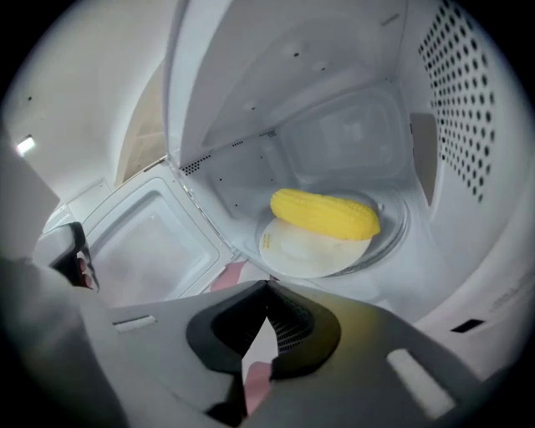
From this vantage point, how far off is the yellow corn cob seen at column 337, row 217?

Maybe 11.8 centimeters.

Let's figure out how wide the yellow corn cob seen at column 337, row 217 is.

I'd estimate 4.2 centimeters.

